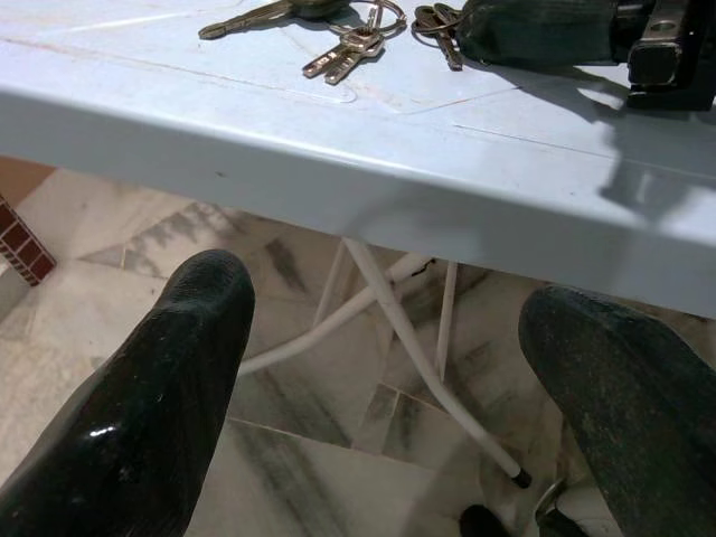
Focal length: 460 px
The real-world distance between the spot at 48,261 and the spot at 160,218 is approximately 23.4 cm.
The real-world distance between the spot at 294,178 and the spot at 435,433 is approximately 75.4 cm.
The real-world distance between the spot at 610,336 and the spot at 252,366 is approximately 81.7 cm.
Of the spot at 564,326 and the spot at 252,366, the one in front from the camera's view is the spot at 564,326.
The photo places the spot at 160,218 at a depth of 102.7 cm.
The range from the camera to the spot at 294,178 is 17.9 cm.
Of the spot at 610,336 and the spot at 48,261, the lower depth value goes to the spot at 610,336.
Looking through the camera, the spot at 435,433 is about 83.4 cm away.
